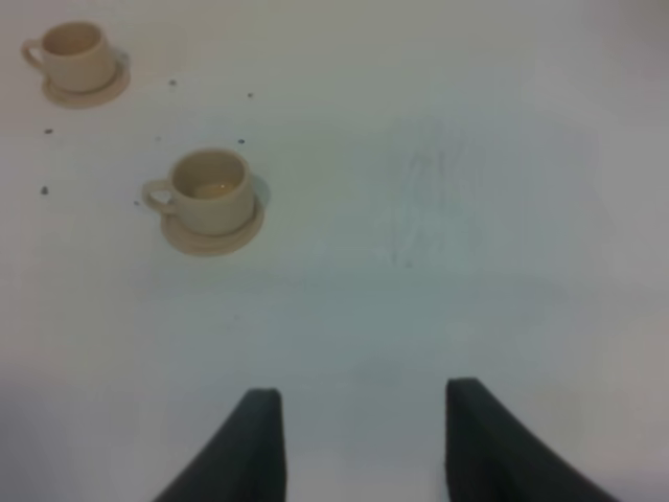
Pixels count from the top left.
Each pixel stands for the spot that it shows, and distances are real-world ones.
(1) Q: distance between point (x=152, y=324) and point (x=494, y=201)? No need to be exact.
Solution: 261 millimeters
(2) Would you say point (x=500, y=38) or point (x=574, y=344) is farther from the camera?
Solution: Point (x=500, y=38)
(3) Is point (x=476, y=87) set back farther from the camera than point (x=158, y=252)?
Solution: Yes
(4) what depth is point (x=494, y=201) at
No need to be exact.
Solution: 472 millimeters
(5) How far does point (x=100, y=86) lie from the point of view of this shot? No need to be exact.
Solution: 560 millimeters
